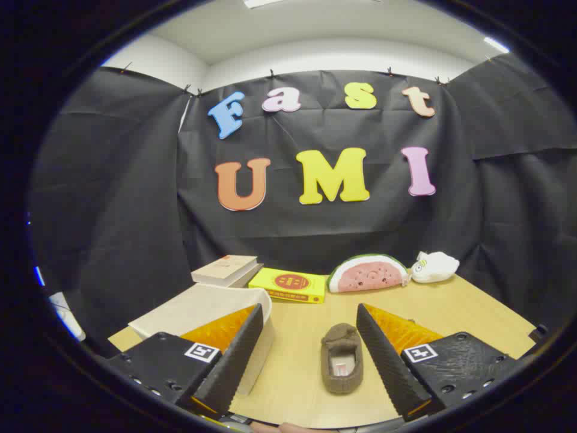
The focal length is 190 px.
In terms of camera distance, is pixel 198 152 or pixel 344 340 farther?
pixel 198 152

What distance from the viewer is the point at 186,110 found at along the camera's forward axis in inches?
42.91

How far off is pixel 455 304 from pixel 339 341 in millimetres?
427

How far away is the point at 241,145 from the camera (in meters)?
1.06

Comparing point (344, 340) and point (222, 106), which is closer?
point (344, 340)

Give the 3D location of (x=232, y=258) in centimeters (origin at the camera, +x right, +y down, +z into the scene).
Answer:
(-25.4, 21.1, 81.7)

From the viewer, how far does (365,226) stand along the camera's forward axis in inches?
35.69

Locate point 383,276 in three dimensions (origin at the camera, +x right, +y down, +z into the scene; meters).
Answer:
(0.328, 0.247, 0.594)

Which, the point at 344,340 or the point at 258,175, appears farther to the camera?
the point at 258,175

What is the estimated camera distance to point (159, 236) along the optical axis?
3.060ft

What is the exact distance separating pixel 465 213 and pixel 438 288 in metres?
0.66

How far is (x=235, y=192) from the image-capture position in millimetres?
1065

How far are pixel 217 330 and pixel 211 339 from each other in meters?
0.01

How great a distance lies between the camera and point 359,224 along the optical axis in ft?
3.00

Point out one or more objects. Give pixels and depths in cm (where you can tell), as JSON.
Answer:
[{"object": "brown shoe", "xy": [342, 358]}, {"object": "white plush toy", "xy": [435, 267], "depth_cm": 53.9}, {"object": "yellow box", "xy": [289, 284], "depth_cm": 63.1}, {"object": "white storage box", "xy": [204, 310]}, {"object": "watermelon toy", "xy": [368, 273], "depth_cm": 60.4}, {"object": "wooden table", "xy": [468, 313]}]

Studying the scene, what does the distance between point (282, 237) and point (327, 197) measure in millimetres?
330

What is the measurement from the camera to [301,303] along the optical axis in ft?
1.91

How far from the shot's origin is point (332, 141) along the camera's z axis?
936 mm
